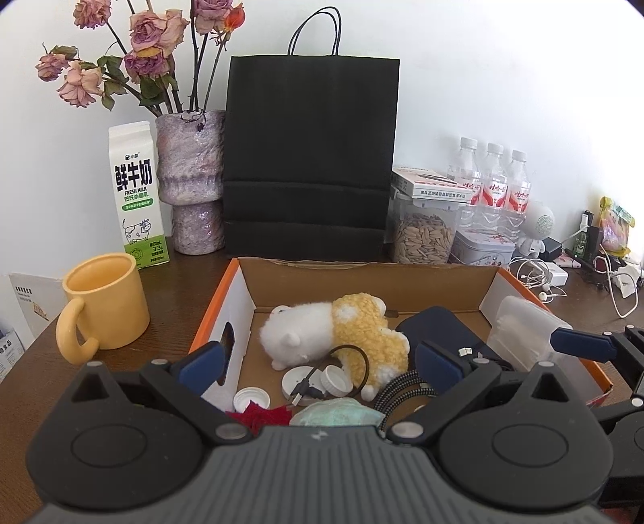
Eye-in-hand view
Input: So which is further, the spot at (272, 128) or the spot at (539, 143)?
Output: Looks like the spot at (539, 143).
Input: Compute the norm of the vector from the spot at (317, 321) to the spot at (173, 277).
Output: Close to 26.9 cm.
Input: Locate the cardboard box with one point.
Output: (362, 278)
